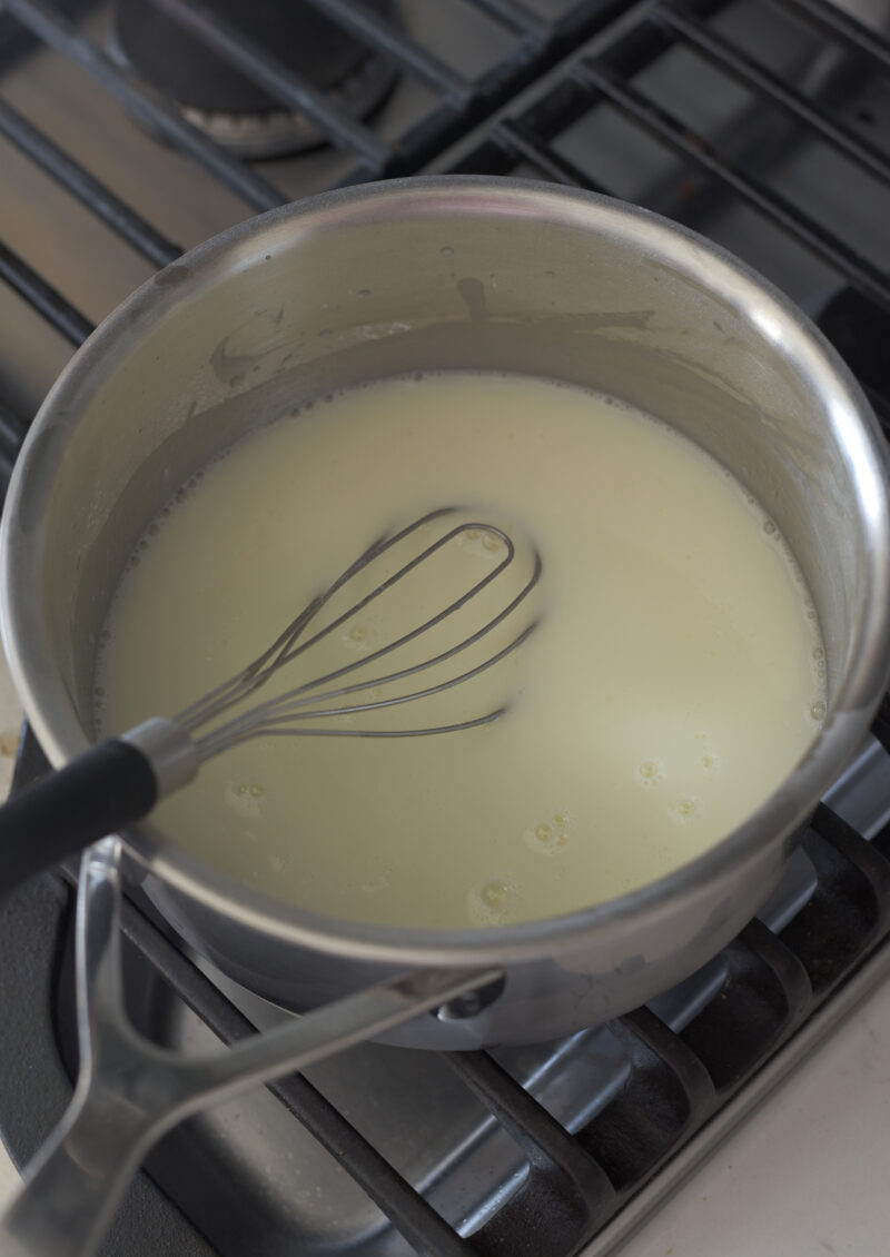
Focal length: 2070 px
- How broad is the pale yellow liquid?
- 171 millimetres.
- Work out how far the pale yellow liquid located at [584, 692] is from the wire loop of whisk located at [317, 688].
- 63 millimetres.
